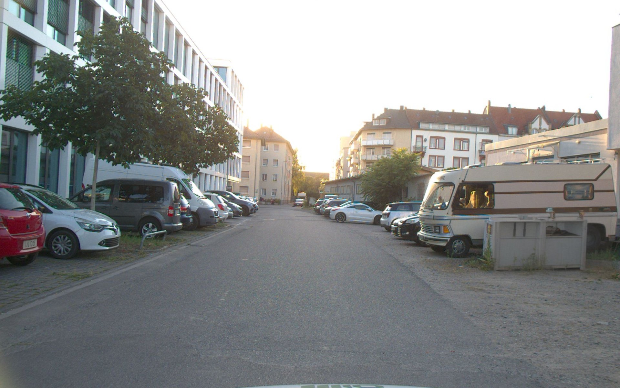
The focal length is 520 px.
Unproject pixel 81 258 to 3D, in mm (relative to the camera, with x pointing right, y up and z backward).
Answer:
(-5108, -1410, -11418)

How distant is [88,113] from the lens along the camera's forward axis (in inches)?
529

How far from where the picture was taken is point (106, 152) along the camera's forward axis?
41.3 ft

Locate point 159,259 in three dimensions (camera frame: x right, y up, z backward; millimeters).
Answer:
(-3697, -1537, -12359)

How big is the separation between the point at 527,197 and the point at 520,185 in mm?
555

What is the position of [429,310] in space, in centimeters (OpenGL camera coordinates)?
(166, -164, -752)

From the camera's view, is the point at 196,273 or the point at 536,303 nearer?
the point at 536,303

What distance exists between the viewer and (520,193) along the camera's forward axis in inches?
587

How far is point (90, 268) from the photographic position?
1030 cm

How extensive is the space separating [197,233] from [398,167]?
18869 mm

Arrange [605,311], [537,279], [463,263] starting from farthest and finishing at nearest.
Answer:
[463,263]
[537,279]
[605,311]

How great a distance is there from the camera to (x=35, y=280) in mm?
8701

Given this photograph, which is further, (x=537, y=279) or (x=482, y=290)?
(x=537, y=279)

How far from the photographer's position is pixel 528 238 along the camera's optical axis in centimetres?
1220

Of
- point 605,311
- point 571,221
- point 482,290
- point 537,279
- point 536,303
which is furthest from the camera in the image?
point 571,221

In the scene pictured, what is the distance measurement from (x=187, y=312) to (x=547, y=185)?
1173 centimetres

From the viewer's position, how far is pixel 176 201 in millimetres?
16698

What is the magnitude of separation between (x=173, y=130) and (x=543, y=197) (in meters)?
10.7

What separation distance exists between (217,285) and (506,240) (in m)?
8.78

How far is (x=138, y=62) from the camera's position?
1446cm

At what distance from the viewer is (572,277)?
37.8 ft

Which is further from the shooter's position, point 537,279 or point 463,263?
point 463,263

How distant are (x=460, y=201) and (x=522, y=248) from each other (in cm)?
203
